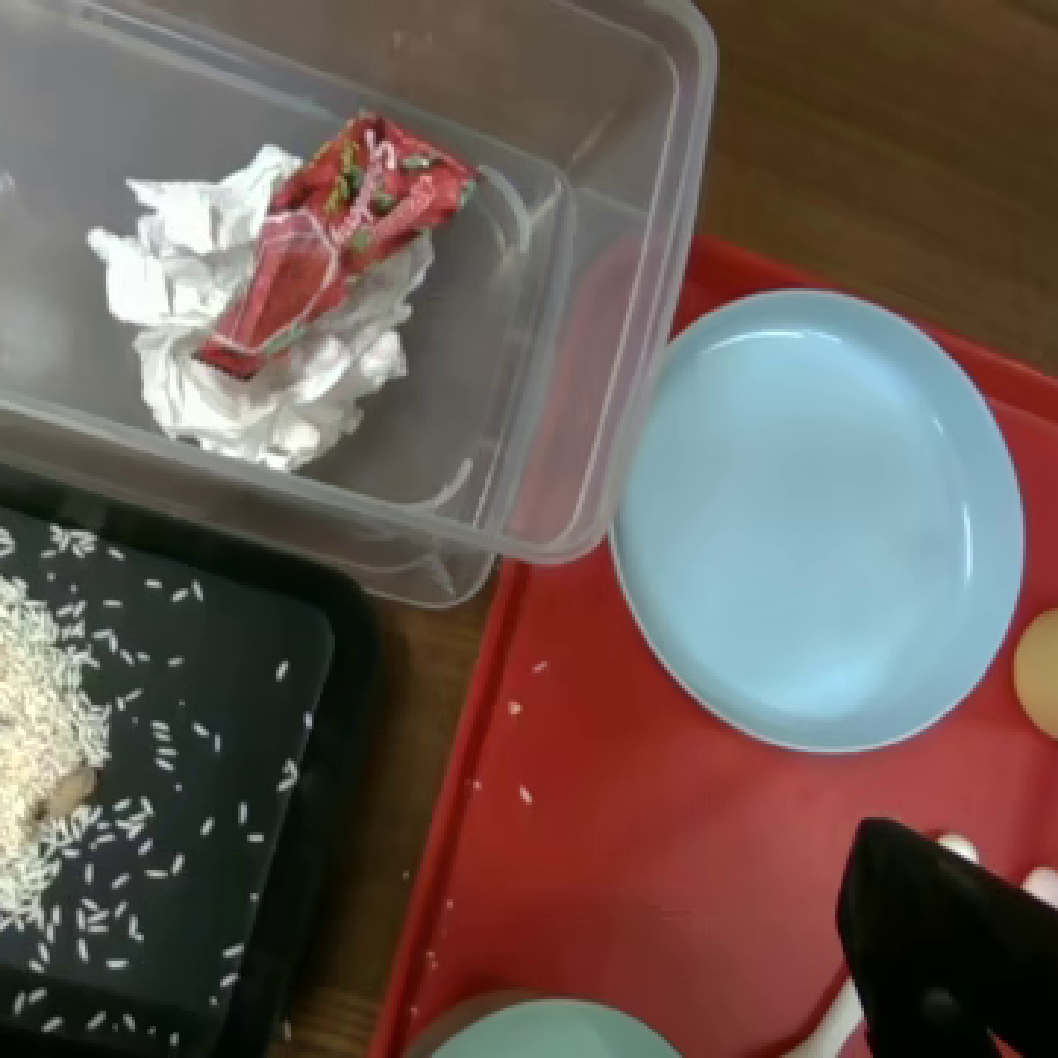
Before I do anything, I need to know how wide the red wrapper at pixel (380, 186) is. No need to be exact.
I'd say 0.04 m.
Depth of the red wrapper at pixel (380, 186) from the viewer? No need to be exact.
I'd estimate 0.35 m.
